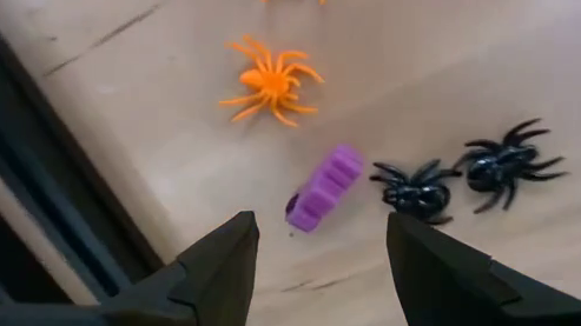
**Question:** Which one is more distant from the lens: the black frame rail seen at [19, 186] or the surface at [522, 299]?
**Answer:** The black frame rail seen at [19, 186], I'd say.

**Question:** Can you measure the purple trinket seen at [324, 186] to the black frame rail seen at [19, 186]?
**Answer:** The distance is about 10.5 centimetres.

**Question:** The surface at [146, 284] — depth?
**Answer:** Approximately 6.4 centimetres.

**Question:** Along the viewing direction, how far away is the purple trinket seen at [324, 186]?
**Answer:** Approximately 12.7 centimetres.

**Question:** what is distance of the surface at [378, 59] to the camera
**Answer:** Around 11.5 centimetres.

